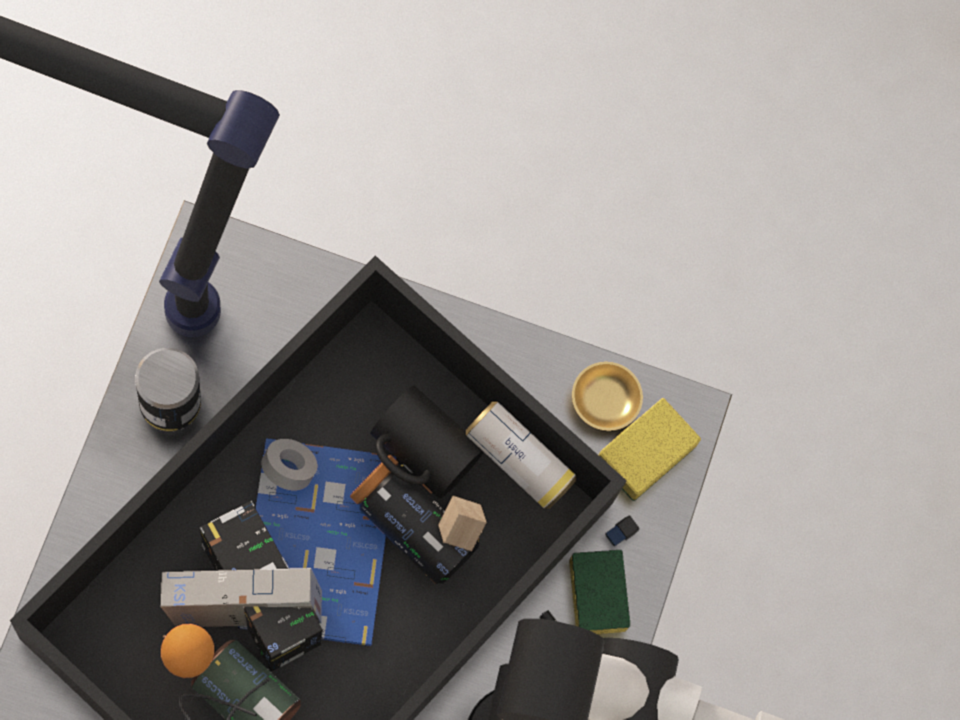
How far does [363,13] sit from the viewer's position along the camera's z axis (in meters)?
3.977

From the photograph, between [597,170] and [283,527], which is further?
[597,170]

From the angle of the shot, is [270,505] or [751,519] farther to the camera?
[751,519]

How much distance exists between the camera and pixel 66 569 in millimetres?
2709

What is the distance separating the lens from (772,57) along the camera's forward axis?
158.31 inches

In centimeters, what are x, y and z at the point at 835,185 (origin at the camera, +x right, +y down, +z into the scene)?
(58.6, -28.8, 396.5)

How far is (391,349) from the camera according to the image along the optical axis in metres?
2.941

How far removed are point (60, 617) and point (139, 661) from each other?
0.349ft

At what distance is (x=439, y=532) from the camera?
9.181ft

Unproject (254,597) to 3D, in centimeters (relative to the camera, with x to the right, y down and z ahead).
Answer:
(-25.5, 26.9, 272.5)

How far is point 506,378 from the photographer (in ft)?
9.254

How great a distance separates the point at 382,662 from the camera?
9.281 ft

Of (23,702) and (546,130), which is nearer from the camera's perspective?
(23,702)

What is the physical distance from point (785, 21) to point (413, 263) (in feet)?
2.518

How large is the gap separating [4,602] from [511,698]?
1.480 metres

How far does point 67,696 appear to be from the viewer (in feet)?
9.146

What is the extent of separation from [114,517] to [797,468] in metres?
1.423
